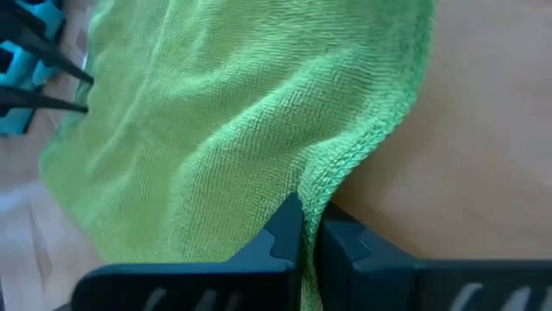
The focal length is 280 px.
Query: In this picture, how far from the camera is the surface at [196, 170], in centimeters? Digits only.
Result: 14.3
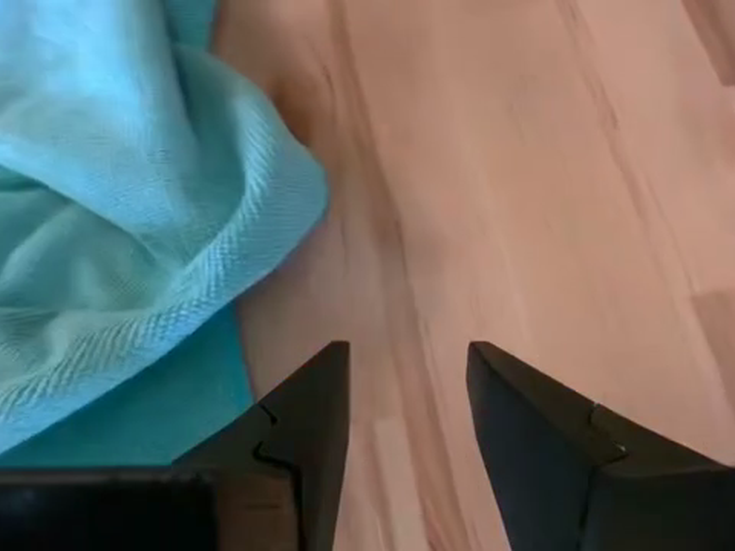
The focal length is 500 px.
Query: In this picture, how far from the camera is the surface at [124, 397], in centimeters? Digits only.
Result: 15.9
